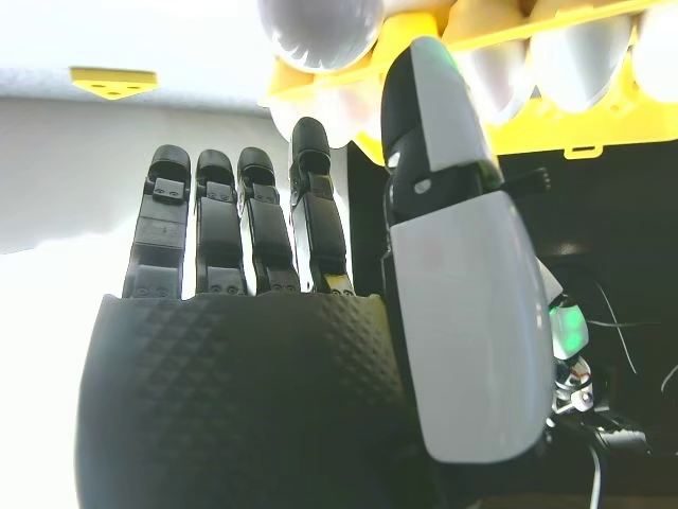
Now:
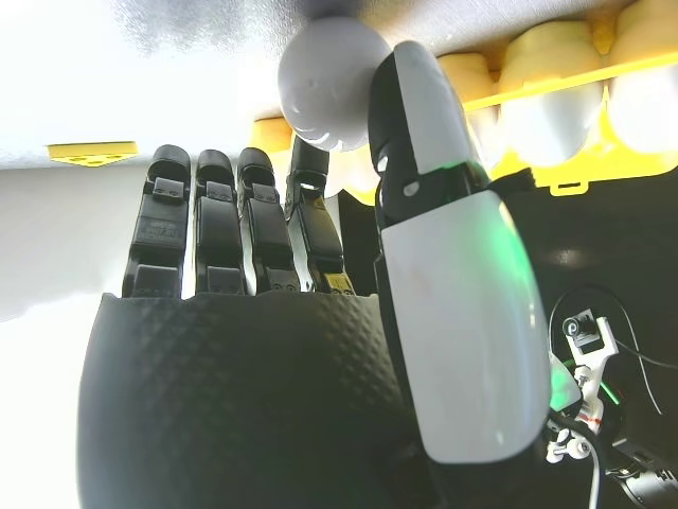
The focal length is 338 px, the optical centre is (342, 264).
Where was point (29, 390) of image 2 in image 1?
[40, 323]
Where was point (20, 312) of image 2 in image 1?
[32, 246]
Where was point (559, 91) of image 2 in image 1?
[589, 23]
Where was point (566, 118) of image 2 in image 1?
[593, 52]
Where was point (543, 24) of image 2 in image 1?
out of view
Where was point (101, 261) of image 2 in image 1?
[112, 203]
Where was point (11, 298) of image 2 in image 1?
[23, 231]
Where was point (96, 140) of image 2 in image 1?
[117, 66]
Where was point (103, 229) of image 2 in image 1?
[115, 171]
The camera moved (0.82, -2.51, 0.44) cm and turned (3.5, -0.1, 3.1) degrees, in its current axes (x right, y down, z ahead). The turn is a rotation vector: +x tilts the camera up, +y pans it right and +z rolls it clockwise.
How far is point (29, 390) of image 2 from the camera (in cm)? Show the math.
Same point in image 1: (40, 323)
Lens distortion: too large to triangulate
Depth by eye ≈ 27.4 cm
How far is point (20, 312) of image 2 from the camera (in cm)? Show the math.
Same point in image 1: (32, 246)
Lens distortion: too large to triangulate
Depth by eye ≈ 27.3 cm
